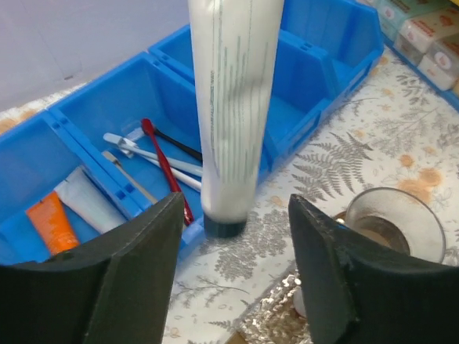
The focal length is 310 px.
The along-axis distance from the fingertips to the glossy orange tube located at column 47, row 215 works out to 11.8 centimetres.
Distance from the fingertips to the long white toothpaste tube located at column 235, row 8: 8.5 centimetres.
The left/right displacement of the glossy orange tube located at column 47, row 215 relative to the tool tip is 24.9 centimetres left.
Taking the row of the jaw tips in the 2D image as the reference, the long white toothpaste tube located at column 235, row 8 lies above it.
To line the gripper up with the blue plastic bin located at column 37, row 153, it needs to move 25.9 centimetres left.
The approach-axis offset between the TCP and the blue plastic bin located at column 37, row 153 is 17.6 centimetres.
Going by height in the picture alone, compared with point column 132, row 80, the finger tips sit lower.
